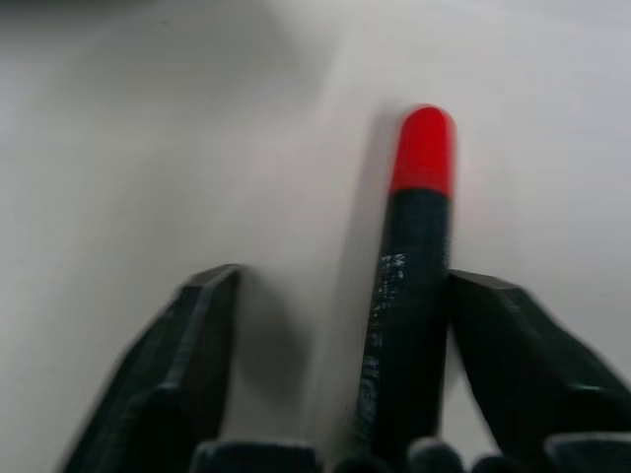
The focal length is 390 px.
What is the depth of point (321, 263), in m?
0.108
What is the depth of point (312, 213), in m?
0.114
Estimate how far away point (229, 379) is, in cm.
8.7
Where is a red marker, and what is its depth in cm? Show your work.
Location: (420, 255)
Edges: (375, 282), (445, 293)
Size in pixels = √((445 − 375)² + (293 − 282)²) = 71 px
Real size ≈ 1.6 cm
Distance from the camera = focal length × real size / size in pixels = 390 × 1.6 / 71 = 8.8 cm
